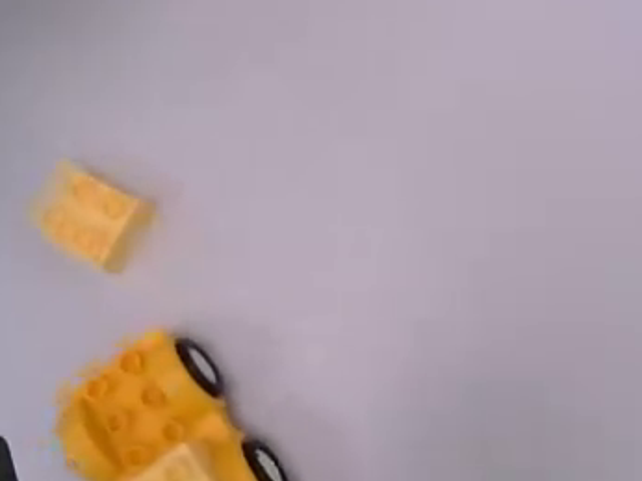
How wide do my fingers need to spread to hold the small yellow block at pixel [89, 216]?
1: 0.04 meters 2: 0.03 meters 3: 0.02 meters 4: 0.01 meters
1

What distance separates the small yellow block at pixel [89, 216] from the camera?
1: 0.30 meters 2: 0.64 meters
1

Find the distance between the yellow lego car at pixel [147, 429] and the camera.
1: 0.15 meters 2: 0.28 meters
2

